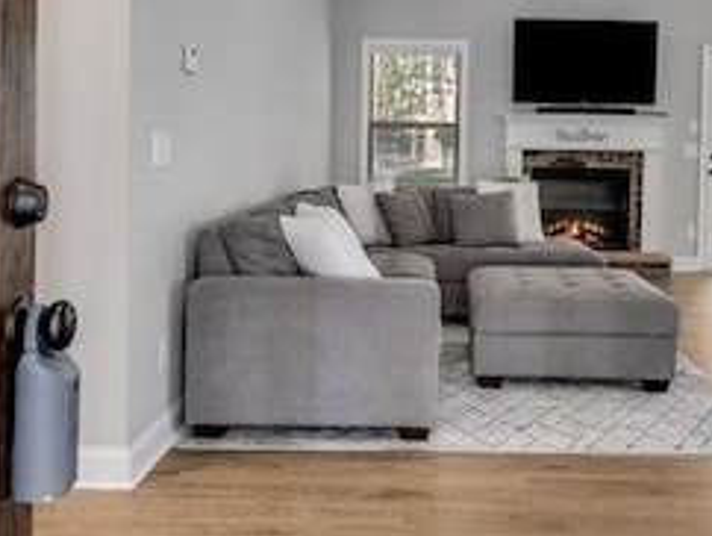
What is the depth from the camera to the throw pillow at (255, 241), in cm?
335.0
